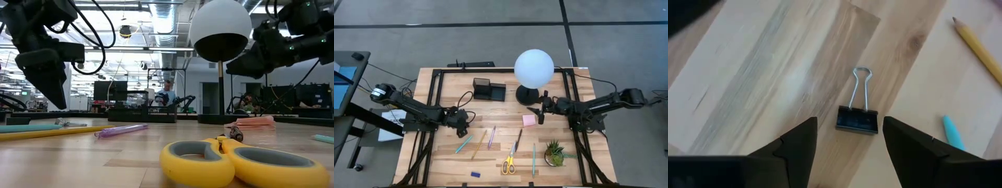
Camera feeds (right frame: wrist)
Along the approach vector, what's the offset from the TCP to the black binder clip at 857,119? 2.9 cm.
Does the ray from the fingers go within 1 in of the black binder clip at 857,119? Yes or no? yes
